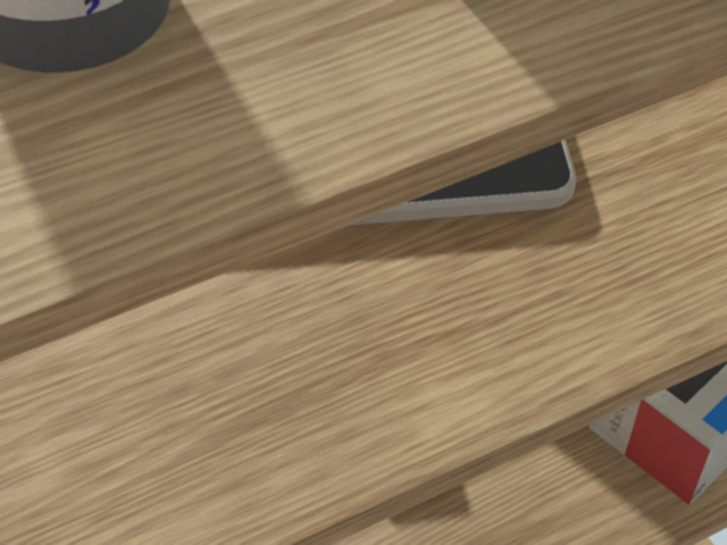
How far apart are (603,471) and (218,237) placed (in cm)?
31.9

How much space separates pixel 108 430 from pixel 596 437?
23.3 centimetres

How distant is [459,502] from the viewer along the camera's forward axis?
0.56 metres

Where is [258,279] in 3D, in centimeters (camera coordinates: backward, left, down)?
(-45.1, 3.3, 0.2)

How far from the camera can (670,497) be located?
0.56 metres

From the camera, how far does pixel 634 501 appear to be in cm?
55.8

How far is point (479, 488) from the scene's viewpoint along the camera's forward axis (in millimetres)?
561

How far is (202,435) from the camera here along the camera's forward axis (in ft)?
1.36

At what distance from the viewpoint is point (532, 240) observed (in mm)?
463

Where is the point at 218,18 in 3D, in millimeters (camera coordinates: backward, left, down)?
(-325, 33, -57)

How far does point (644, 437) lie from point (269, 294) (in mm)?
181

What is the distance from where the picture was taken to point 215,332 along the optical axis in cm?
43.8

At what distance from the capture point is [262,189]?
29.3 centimetres

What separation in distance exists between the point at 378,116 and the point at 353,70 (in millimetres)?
15

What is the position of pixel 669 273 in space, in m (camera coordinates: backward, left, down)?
(-0.455, -0.096, 0.000)

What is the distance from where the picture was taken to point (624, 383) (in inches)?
16.87
